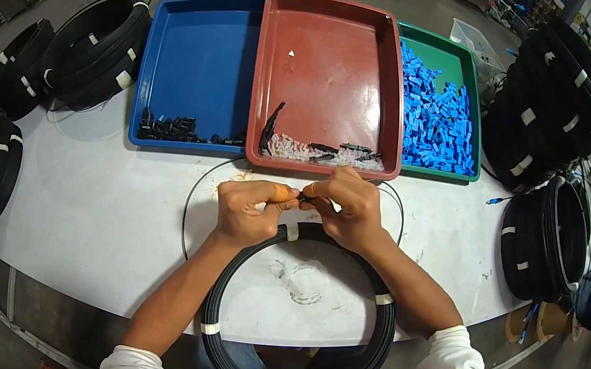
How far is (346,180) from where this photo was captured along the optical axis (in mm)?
307

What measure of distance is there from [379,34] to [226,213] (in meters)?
0.471

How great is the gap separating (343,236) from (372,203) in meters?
0.055

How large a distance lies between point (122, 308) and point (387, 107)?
58.4 centimetres

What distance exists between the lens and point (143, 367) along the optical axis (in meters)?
0.210

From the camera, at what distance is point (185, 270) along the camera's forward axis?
0.983ft

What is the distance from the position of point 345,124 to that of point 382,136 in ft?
0.247

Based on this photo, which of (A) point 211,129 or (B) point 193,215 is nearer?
(B) point 193,215

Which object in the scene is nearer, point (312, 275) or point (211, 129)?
point (312, 275)

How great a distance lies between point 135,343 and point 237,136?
38.4 centimetres

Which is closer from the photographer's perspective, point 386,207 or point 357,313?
point 357,313

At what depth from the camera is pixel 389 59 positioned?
44.2cm

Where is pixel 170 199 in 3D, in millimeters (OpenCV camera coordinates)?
(-206, 25, 391)

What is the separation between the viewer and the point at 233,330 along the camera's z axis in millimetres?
332

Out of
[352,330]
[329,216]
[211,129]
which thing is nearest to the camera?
[329,216]

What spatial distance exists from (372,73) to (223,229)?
0.405 meters

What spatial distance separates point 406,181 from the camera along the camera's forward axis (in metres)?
0.464

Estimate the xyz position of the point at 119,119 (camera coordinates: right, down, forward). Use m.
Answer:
(-0.364, -0.140, 0.434)

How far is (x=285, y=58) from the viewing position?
44.1 cm

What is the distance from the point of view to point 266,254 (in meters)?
0.384

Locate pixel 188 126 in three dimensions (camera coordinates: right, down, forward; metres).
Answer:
(-0.190, -0.106, 0.427)

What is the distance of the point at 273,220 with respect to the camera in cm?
30.4

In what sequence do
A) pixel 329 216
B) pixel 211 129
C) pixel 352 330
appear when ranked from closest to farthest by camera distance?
pixel 329 216
pixel 352 330
pixel 211 129
